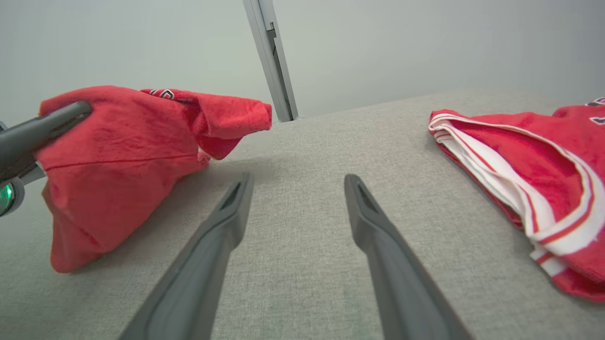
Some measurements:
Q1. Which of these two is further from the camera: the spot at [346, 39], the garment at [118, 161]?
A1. spot at [346, 39]

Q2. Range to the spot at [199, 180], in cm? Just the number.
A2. 29.1

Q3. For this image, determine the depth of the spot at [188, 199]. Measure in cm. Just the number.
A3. 26.2

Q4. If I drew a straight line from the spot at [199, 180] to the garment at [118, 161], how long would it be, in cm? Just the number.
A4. 12.5

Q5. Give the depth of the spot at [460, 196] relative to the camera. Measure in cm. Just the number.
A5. 19.2

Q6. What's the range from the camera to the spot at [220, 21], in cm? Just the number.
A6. 57.3

